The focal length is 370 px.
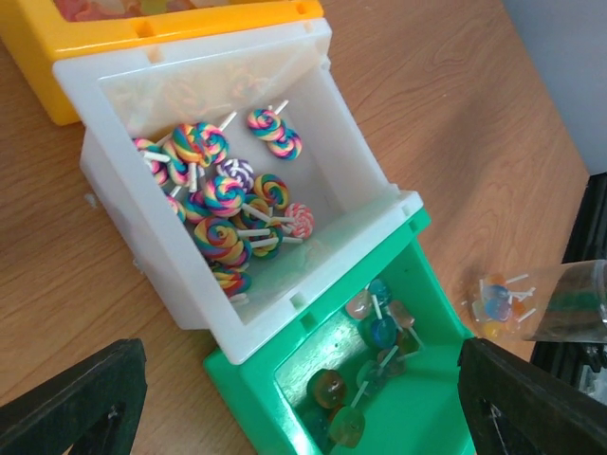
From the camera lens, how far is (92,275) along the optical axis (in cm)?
18.2

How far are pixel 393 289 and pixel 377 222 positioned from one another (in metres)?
0.108

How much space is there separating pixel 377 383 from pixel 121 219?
19.3 cm

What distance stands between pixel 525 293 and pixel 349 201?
0.592 feet

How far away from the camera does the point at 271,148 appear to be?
25.3cm

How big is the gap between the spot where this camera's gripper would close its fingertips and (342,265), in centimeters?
7.9

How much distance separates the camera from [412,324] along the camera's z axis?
27.6 cm

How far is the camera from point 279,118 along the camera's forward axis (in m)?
0.255

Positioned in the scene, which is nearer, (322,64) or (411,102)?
(322,64)

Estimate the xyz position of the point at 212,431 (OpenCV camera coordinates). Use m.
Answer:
(-0.047, 0.109, 0.197)

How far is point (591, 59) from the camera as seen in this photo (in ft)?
1.959

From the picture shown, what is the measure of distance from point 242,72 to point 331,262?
107mm

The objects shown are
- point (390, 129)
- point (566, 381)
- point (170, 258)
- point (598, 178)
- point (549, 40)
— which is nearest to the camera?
point (170, 258)

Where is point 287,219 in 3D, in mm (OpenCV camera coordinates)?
(-8, -7, 245)

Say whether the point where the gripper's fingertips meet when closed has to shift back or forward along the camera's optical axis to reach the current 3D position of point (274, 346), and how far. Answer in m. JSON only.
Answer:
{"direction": "forward", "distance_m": 0.047}

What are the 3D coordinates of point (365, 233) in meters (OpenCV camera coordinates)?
(0.032, 0.002, 0.183)

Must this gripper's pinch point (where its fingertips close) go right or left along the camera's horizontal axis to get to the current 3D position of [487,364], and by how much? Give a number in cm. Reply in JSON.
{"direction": "right", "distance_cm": 4.0}

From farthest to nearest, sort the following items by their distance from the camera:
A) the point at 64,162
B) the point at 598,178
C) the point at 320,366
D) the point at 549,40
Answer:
the point at 598,178
the point at 549,40
the point at 320,366
the point at 64,162

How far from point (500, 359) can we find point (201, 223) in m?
0.162

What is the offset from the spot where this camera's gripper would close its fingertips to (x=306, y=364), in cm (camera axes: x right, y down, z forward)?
(0.4, 5.1, 13.9)

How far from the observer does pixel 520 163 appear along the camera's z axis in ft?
1.611

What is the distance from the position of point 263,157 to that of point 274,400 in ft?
0.530

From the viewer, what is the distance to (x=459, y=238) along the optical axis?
37.0 cm

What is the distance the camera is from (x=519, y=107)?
53.1cm

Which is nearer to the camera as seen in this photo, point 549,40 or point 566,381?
point 566,381

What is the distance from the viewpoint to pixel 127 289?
0.190m

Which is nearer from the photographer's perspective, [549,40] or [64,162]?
[64,162]
